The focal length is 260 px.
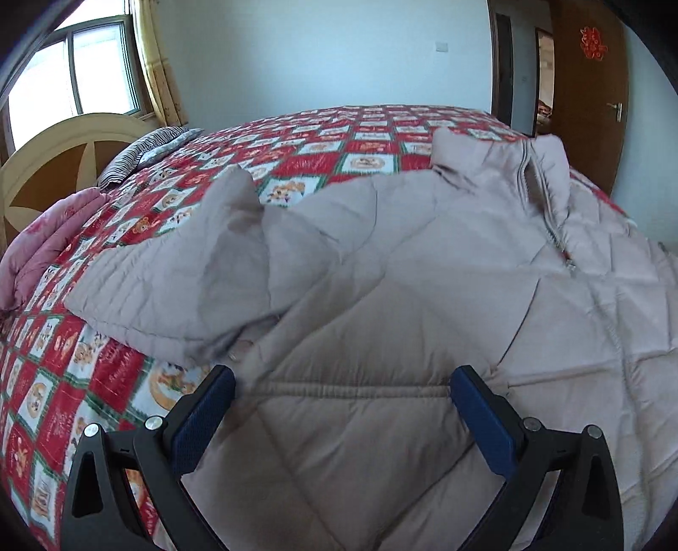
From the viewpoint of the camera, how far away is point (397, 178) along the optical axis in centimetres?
25.4

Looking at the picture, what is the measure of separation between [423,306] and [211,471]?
0.435 feet

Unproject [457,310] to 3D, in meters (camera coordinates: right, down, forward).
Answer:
(0.063, 0.010, 0.132)

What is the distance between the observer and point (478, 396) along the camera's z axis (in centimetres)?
7.9

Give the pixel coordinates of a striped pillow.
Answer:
[137,152]

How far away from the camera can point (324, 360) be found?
4.49 inches

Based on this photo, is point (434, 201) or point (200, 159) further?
point (200, 159)

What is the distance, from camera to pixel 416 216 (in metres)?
0.20

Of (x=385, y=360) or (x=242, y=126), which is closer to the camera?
(x=385, y=360)

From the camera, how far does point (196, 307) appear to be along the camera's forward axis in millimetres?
131

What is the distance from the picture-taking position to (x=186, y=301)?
0.14 metres

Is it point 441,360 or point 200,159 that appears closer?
point 441,360

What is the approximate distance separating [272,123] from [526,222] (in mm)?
975

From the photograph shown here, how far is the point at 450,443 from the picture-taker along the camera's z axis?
0.08 metres

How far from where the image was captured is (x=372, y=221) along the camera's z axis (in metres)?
0.20

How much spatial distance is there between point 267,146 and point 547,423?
2.226ft

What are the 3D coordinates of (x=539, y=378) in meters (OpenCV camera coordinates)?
(0.095, 0.042, 0.094)

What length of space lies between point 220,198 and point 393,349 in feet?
0.51

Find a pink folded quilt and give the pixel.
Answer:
(47, 250)

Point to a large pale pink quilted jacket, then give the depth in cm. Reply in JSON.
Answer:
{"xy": [403, 276], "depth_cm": 15.6}
